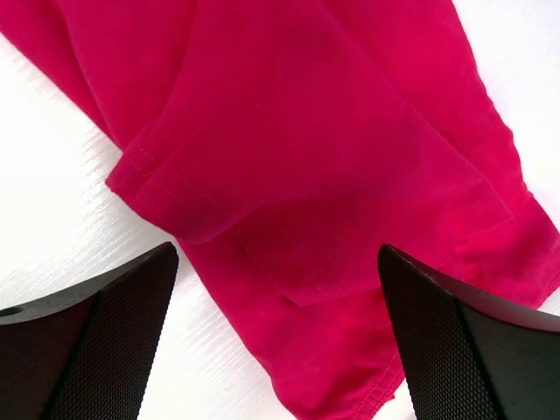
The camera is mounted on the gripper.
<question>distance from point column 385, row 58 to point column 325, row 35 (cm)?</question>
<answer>3.8 centimeters.</answer>
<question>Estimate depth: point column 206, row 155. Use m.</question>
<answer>0.140 meters.</answer>
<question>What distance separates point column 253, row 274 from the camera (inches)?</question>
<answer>6.8 inches.</answer>
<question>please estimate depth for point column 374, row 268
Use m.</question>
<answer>0.181 meters.</answer>
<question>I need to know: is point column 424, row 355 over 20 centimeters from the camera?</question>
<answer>No.</answer>
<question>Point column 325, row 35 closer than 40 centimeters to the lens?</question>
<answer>Yes.</answer>
